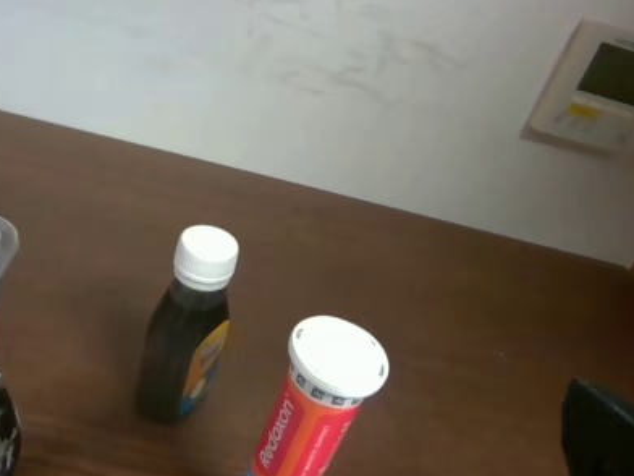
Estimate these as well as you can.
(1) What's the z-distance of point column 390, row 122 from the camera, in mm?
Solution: I'd estimate 613 mm.
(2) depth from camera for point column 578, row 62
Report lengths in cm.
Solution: Roughly 58.7 cm.
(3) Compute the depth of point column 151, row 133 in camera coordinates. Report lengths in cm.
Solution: 59.1 cm, roughly.
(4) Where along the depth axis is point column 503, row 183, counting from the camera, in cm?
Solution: Depth: 66.6 cm.
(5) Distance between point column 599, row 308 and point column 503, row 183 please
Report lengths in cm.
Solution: I'd say 17.5 cm.
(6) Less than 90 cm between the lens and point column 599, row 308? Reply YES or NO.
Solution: YES
